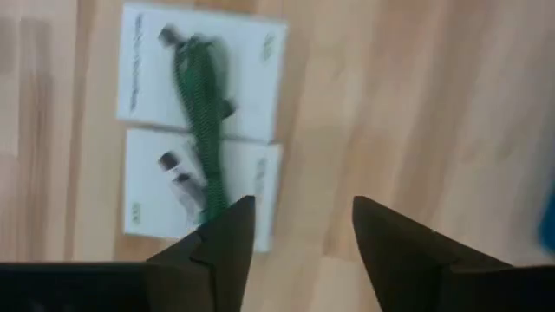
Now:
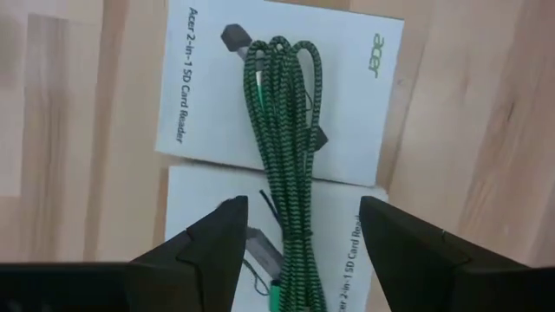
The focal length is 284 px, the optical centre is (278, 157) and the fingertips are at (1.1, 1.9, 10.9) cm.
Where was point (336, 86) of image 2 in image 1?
[240, 70]
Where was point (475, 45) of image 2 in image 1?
[345, 41]
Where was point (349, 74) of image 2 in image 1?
[248, 62]
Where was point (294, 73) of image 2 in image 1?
[208, 61]
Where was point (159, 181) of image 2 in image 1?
[121, 139]
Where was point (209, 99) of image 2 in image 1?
[151, 80]
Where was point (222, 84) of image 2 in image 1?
[160, 70]
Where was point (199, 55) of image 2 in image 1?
[144, 49]
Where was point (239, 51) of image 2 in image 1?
[170, 48]
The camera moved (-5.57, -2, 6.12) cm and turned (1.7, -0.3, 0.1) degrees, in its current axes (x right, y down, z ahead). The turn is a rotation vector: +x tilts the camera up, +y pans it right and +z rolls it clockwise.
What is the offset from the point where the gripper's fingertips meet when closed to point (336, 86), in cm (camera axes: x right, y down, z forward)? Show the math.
In image 1: (240, 70)
Lens distortion: small
Corrected for the turn = (240, 70) rotated by (-1.7, 0.3, -0.1) degrees = (242, 79)
Disparity in x = 242 − 336 = -94 px
Pixels from centre = 242 − 278 = -36 px
Depth = (focal length × move right − pixels from centre × move ahead) / disparity = (284 × (-5.57) − (-36) × 6.12) / (-94) = (-1581.88 − (-220.32)) / (-94) = -1361.56 / (-94) = 14.5 cm
Right of the camera = (x − centre x) × depth / focal length = (336 − 278) × 14.5 / 284 = 3.0 cm
Down from the camera = (y − centre y) × depth / focal length = (86 − 157) × 14.5 / 284 = -3.6 cm
From the fingertips = (right, down, depth) − fingertips = (3.0, -3.6, 14.5) − (1.1, 1.9, 10.9) = (1.9, -5.5, 3.6) cm
Between the fingers? no
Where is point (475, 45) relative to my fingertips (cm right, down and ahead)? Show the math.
In image 1: (345, 41)
Lens distortion: small
Corrected for the turn = (345, 41) rotated by (-1.7, 0.3, -0.1) degrees = (346, 50)
Disparity in x = 346 − 475 = -129 px
Pixels from centre = 346 − 278 = 68 px
Depth = (focal length × move right − pixels from centre × move ahead) / disparity = (284 × (-5.57) − 68 × 6.12) / (-129) = (-1581.88 − 416.16) / (-129) = -1998.04 / (-129) = 15.5 cm
Right of the camera ≈ 11.0 cm
Down from the camera ≈ -6.2 cm
From the fingertips = (right, down, depth) − fingertips = (11.0, -6.2, 15.5) − (1.1, 1.9, 10.9) = (9.9, -8.1, 4.6) cm
Between the fingers? no
